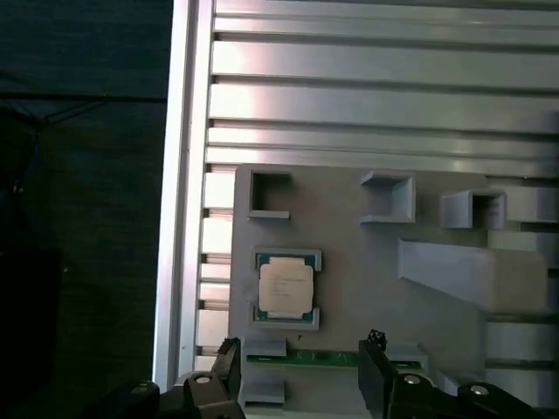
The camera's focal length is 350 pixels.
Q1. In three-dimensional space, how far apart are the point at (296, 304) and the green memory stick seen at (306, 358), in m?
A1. 0.044

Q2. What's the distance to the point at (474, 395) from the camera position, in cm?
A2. 10.1

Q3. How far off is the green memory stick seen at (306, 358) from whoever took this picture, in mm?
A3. 275

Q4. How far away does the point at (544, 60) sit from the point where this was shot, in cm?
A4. 30.3

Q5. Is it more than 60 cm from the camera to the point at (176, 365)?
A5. no

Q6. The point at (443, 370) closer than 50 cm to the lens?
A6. yes

